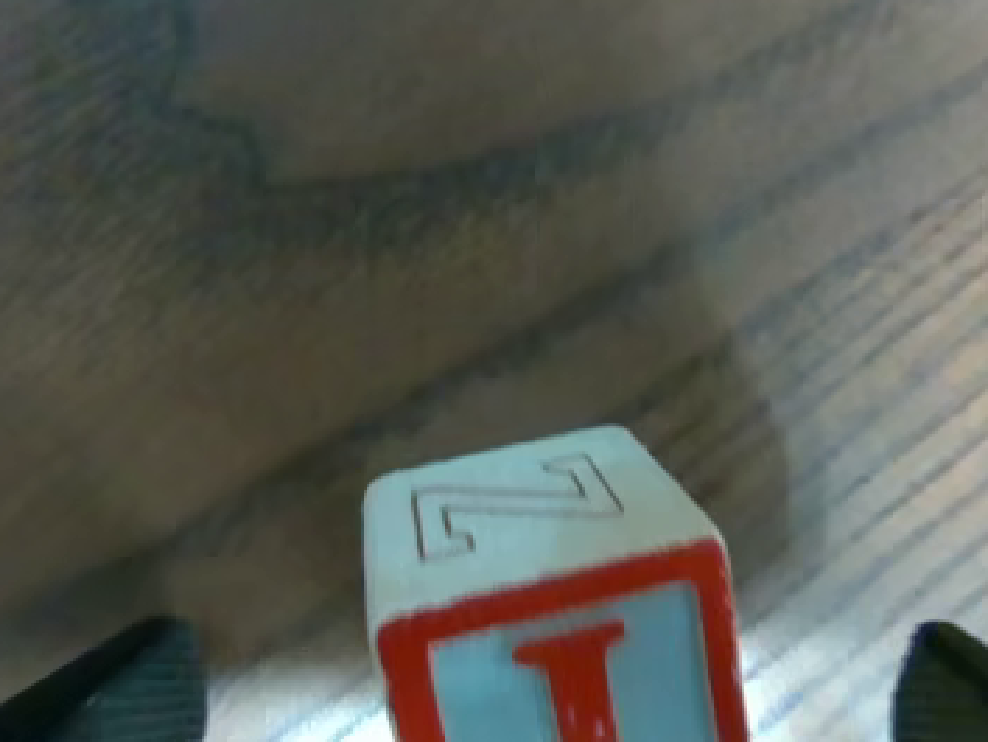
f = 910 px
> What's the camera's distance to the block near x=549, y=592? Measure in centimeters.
7.1 centimeters
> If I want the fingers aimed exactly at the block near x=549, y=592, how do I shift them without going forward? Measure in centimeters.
Right 0.2 centimeters / up 2.4 centimeters
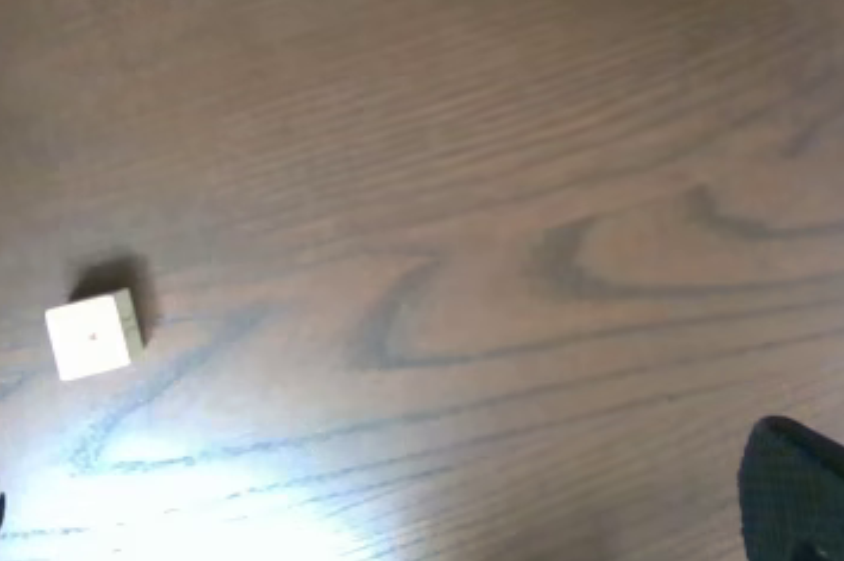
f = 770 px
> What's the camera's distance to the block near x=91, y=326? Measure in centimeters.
32.5 centimeters
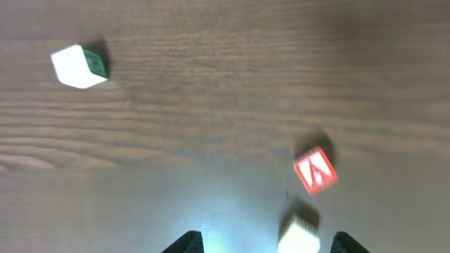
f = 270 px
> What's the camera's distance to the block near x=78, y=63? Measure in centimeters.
25.8 centimeters
